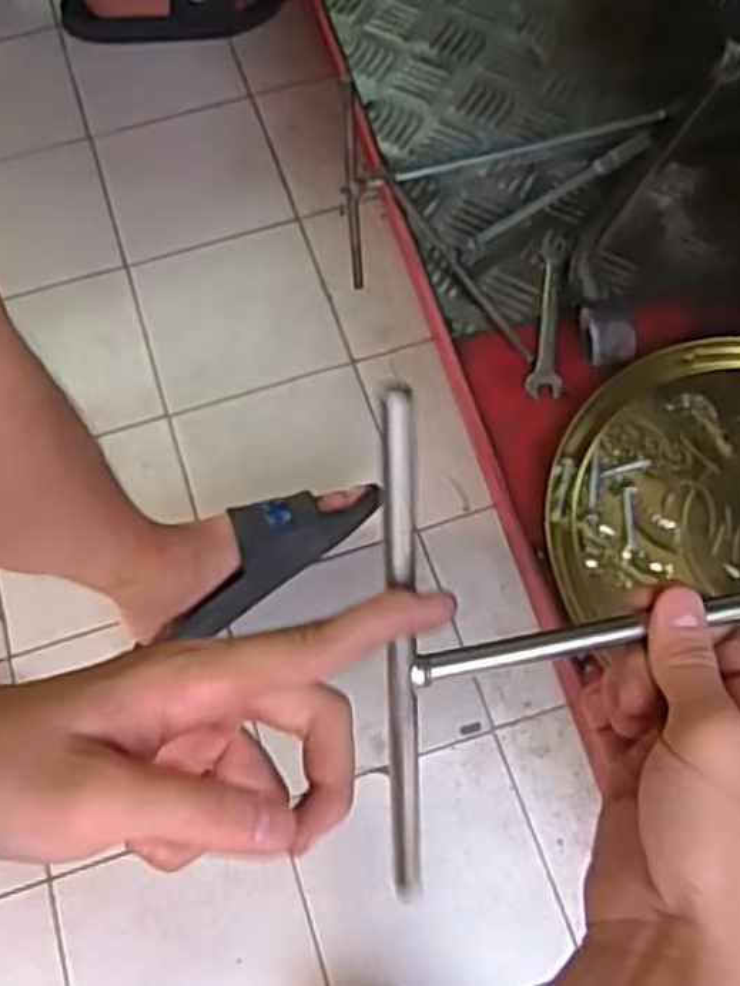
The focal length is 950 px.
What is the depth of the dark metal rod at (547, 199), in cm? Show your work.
Edge pixels: (467, 251), (650, 136)
Real size parallel to the image plane ≈ 14.9 cm
Apparent size = sqrt((650 - 467)^2 + (251 - 136)^2) = 216 px
Depth = focal length * real size / apparent size = 950 * 14.9 / 216 = 65.5 cm
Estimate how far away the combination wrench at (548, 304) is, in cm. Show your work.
Edge pixels: (549, 231), (546, 396)
Real size parallel to the image plane ≈ 10.8 cm
Apparent size = sqrt((549 - 546)^2 + (396 - 231)^2) = 165 px
Depth = focal length * real size / apparent size = 950 * 10.8 / 165 = 62.2 cm
